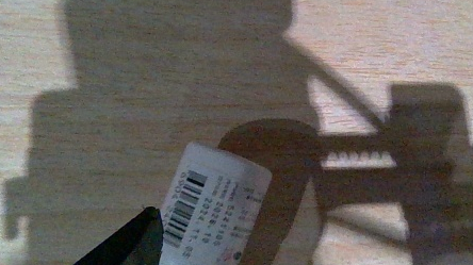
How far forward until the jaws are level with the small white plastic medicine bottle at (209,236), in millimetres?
15 mm from the fingertips.
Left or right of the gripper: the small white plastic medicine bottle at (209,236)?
Left, that's it.
